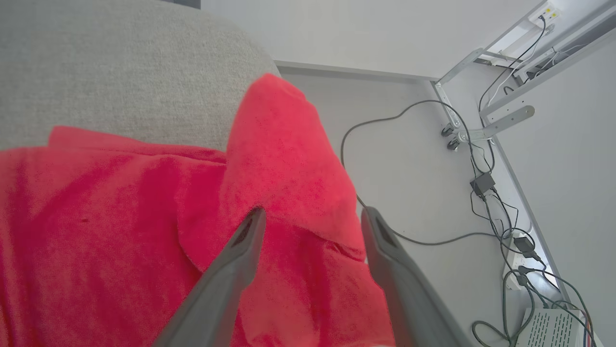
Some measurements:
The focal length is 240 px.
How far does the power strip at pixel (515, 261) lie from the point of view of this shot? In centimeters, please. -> around 77.6 cm
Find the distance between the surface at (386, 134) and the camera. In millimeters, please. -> around 780 mm
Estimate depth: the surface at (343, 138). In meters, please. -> around 0.712 m
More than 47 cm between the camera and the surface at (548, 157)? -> yes
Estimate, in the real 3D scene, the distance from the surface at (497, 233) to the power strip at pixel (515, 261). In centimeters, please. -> around 10.8 cm
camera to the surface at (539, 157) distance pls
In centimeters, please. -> around 74.9 cm
